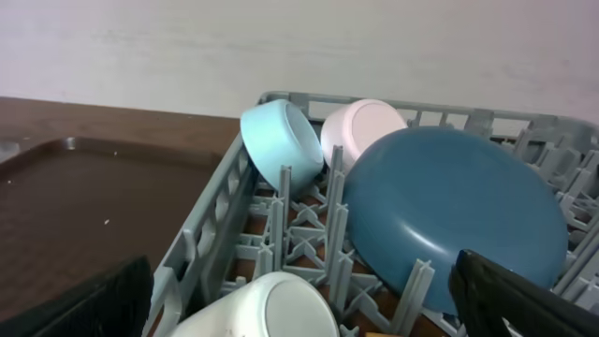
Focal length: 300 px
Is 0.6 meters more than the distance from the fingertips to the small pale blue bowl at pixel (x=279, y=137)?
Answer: Yes
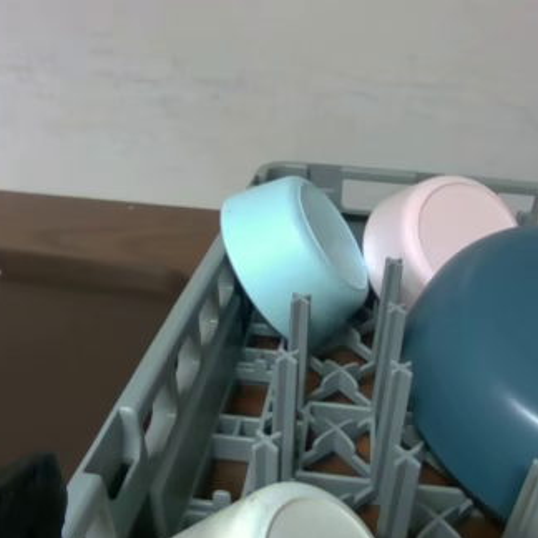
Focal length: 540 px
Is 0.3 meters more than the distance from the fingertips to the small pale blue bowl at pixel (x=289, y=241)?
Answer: Yes
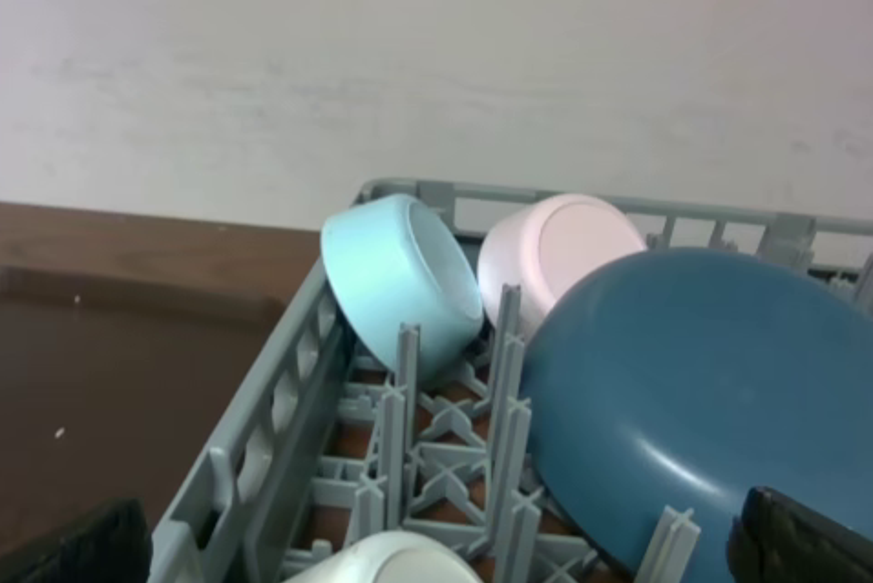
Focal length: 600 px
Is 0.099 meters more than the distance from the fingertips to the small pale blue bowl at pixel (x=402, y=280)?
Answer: No
